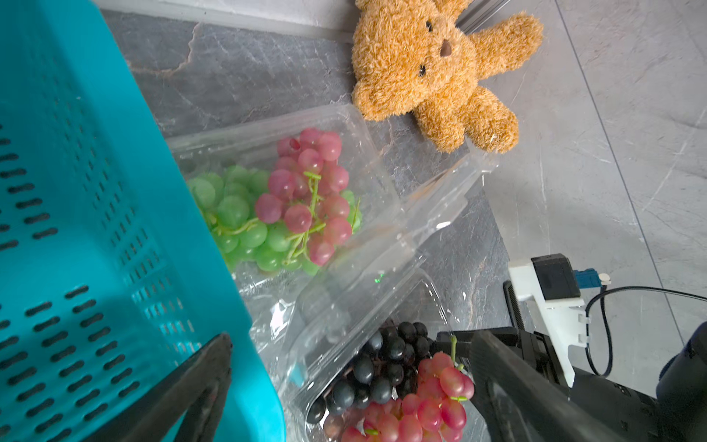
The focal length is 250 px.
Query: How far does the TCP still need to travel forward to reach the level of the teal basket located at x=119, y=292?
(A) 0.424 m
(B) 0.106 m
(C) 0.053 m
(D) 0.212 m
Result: C
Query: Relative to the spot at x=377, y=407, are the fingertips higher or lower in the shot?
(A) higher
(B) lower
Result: A
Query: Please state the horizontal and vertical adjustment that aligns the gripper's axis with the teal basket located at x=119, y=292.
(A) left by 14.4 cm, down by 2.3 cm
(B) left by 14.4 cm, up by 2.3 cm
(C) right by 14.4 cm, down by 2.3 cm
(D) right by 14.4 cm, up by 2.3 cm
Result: A
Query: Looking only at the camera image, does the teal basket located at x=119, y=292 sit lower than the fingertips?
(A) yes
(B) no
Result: B
